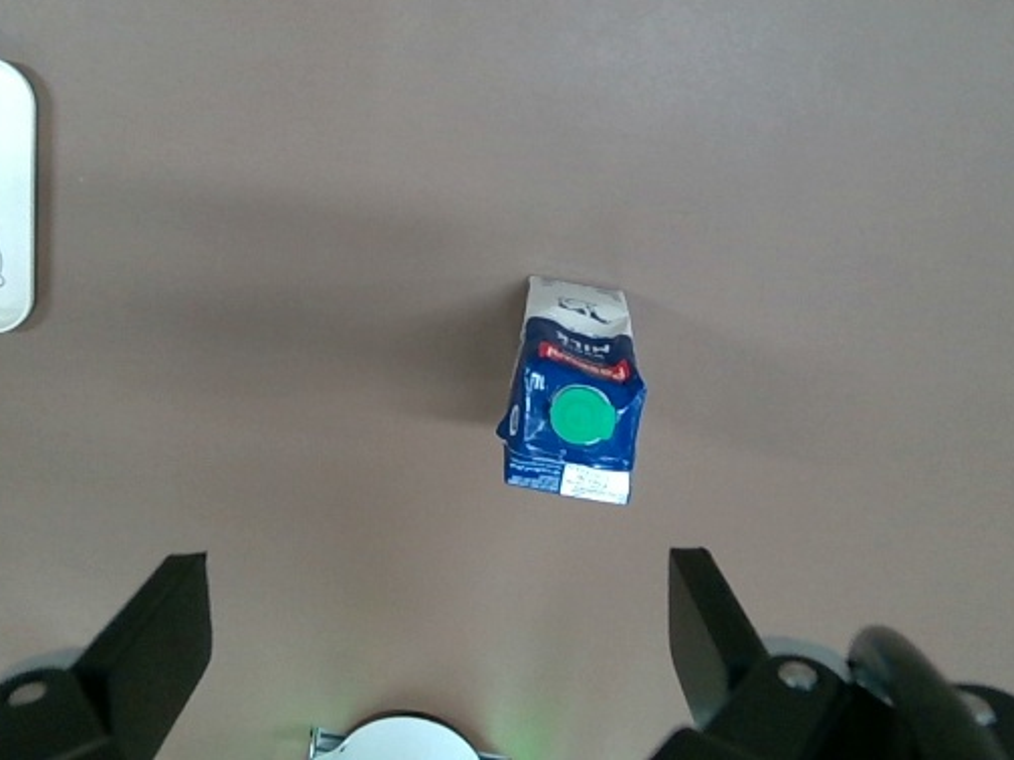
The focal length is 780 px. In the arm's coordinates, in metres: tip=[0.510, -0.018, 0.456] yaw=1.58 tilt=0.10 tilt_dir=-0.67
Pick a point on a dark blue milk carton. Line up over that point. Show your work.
Dark blue milk carton: at (569, 428)
Spot straight below the gripper: (508, 240)
Gap right in the image ≈ 0.039 m
Gap up in the image ≈ -0.074 m
Image right, in the arm's axes = (cos(yaw), sin(yaw)) = (cos(1.58), sin(1.58)) = (-0.009, 1.000)
Image up, in the arm's axes = (-sin(yaw), cos(yaw)) = (-1.000, -0.009)
Move = gap right × image right + gap up × image up = 0.039 × (-0.009, 1.000) + (-0.074) × (-1.000, -0.009) = (0.074, 0.040) m
Target = tip + move = (0.510, -0.018) + (0.074, 0.040) = (0.584, 0.022) m
Length of the move = √(0.074² + 0.040²) = 0.084 m
Lined up before moving (within 0.02 m)? 0.084 ≥ 0.02, so no
